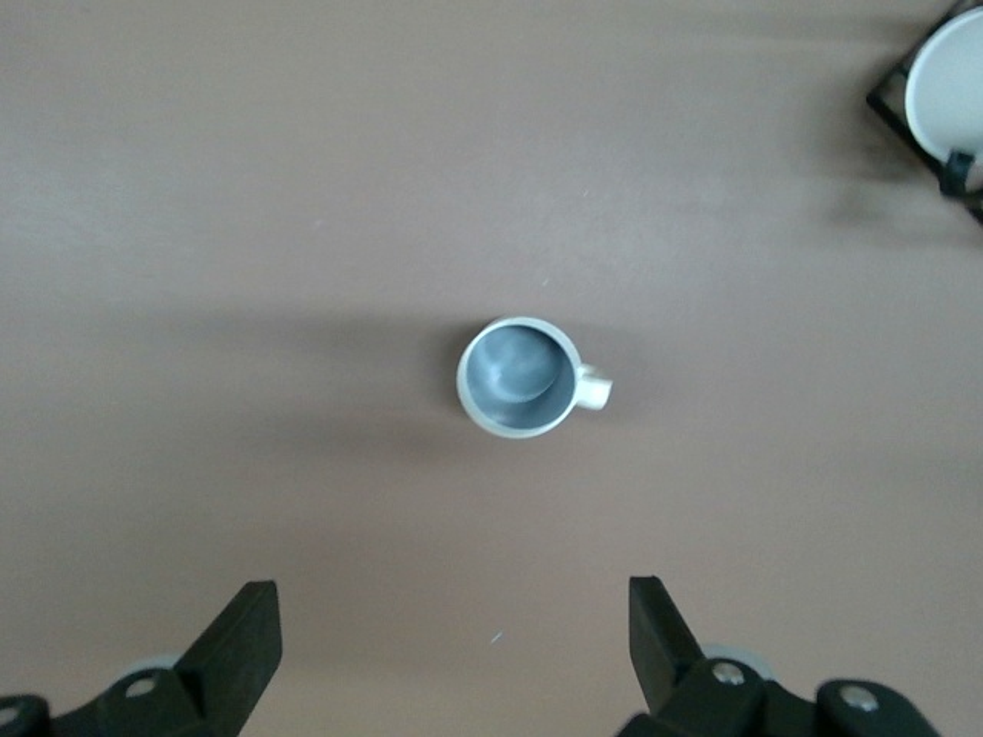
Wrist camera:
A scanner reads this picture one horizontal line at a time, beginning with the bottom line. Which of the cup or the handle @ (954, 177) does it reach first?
the cup
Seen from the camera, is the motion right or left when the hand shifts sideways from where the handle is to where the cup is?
left
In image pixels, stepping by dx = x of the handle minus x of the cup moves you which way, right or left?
right
